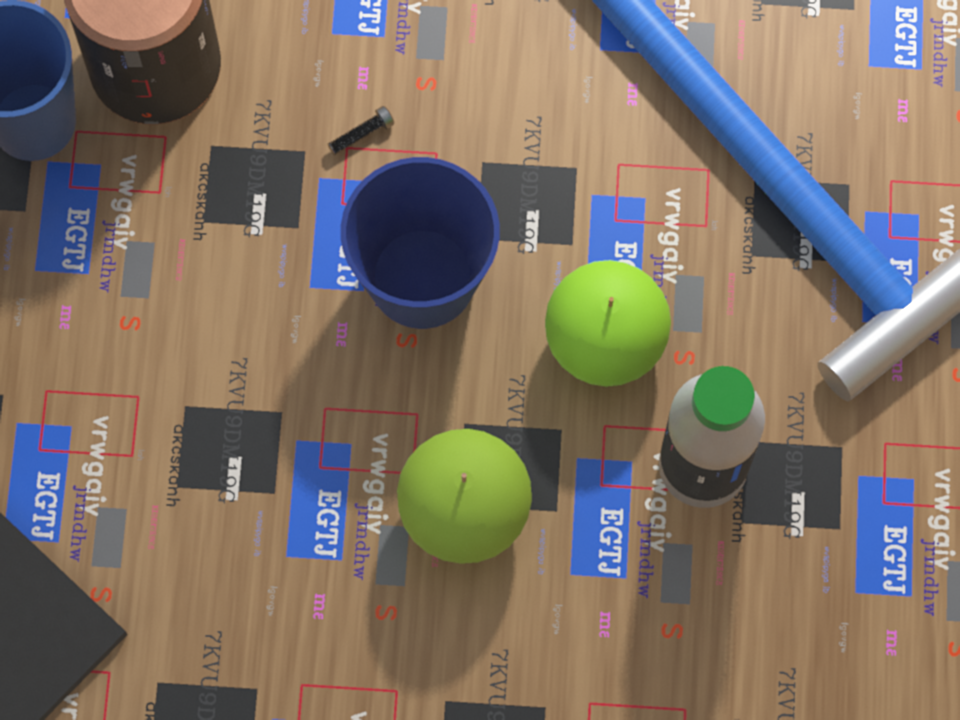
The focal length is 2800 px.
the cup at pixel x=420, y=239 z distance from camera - 1.5 meters.
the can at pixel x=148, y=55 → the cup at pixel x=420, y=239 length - 0.2 meters.
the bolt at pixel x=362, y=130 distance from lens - 1.5 meters.
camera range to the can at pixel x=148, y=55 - 1.5 meters.
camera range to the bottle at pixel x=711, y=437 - 1.4 meters.
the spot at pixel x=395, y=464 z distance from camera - 1.5 meters.
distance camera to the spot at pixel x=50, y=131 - 1.5 meters.
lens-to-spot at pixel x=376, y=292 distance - 1.4 meters.
